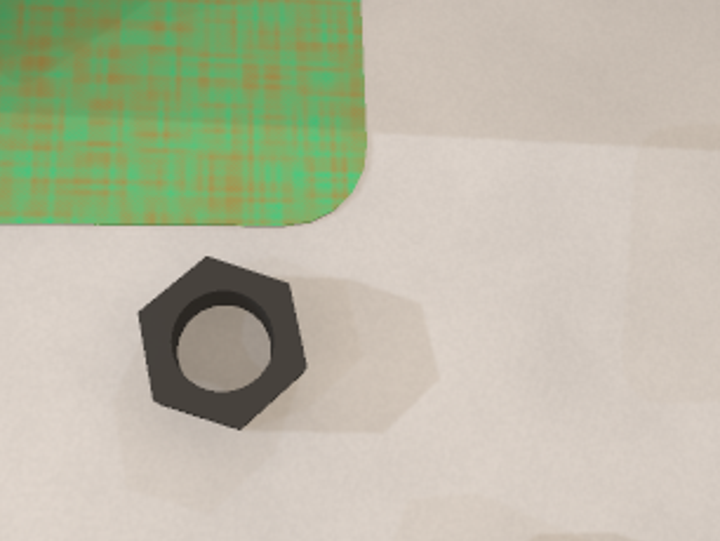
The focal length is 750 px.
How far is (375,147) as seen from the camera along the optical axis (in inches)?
4.46

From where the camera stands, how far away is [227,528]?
9.8 cm

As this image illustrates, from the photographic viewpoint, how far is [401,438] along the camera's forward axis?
0.341 feet

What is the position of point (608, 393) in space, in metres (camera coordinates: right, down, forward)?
(0.036, 0.018, 0.110)

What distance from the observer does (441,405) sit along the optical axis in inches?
4.16

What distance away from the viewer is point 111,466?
0.097 metres

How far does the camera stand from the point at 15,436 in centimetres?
9.6

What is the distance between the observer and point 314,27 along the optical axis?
0.380 feet

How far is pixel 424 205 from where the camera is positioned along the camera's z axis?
0.112m
